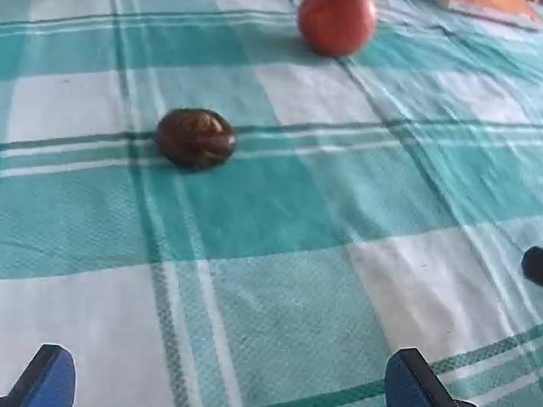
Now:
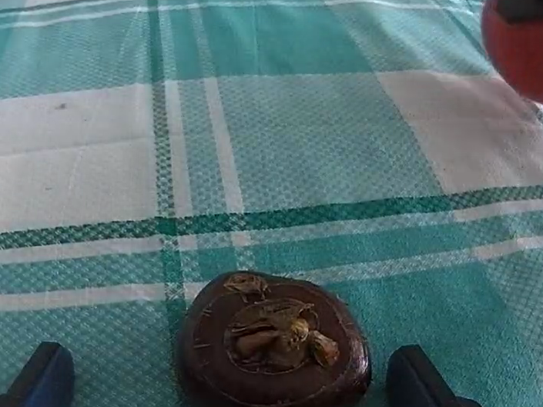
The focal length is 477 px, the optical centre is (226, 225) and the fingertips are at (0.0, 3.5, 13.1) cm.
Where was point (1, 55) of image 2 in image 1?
[20, 51]
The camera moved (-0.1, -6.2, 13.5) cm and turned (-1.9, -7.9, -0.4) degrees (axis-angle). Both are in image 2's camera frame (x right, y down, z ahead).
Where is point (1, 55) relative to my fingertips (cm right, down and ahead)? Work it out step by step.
In image 1: (20, 51)
Lens distortion: too large to triangulate
Depth ~ 21.3 cm
Right of the camera ~ -11.5 cm
Down from the camera ~ -8.7 cm
From the fingertips = (right, down, depth) - fingertips = (-11.5, -8.7, 21.3) - (0.0, 3.5, 13.1) = (-11.5, -12.2, 8.2) cm
Is that point where the fingertips would close? no
